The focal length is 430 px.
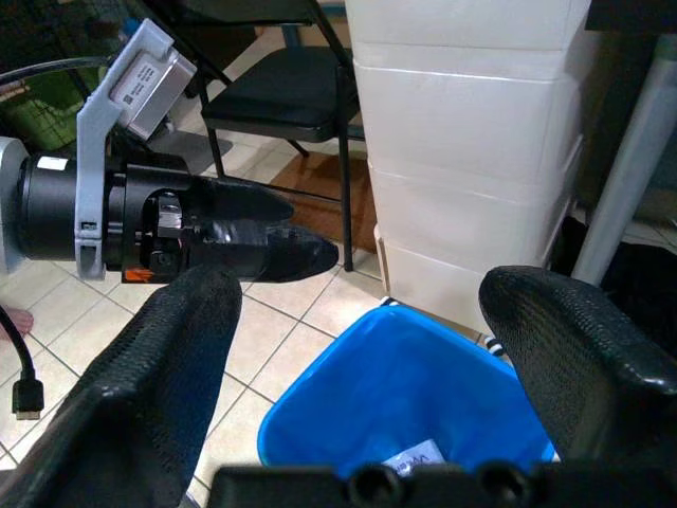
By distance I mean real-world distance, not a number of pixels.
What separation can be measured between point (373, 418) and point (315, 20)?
64.0 centimetres

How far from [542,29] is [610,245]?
0.294 m

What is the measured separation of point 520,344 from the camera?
0.287 ft

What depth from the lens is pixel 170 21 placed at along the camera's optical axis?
874 millimetres

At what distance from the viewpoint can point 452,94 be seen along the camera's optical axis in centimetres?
52.4

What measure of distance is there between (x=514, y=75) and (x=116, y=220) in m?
0.441

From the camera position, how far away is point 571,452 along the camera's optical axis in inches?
2.81

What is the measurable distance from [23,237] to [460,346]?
0.443m

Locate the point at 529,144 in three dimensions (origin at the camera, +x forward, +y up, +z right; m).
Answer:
(0.513, 0.125, 0.227)

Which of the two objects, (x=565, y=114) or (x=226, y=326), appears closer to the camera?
(x=226, y=326)

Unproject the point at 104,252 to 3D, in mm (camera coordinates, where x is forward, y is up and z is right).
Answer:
(184, -1, -100)

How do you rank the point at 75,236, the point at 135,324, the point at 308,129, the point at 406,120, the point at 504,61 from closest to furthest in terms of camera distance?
1. the point at 135,324
2. the point at 75,236
3. the point at 504,61
4. the point at 406,120
5. the point at 308,129

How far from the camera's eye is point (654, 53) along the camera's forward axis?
400 mm

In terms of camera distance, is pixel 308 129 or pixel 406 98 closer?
pixel 406 98

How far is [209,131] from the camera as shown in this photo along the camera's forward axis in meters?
1.049

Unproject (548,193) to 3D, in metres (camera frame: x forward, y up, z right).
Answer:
(0.558, 0.073, 0.272)

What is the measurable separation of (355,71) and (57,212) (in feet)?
1.620

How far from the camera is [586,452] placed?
0.068m

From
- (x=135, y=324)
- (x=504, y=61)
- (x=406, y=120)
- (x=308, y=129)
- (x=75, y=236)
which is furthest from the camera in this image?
(x=308, y=129)

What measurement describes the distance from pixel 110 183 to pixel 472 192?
51.5 centimetres

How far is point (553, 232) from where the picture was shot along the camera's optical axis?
2.160ft

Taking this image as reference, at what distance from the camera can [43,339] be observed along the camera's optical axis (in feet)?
3.529

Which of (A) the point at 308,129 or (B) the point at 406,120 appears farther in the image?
(A) the point at 308,129
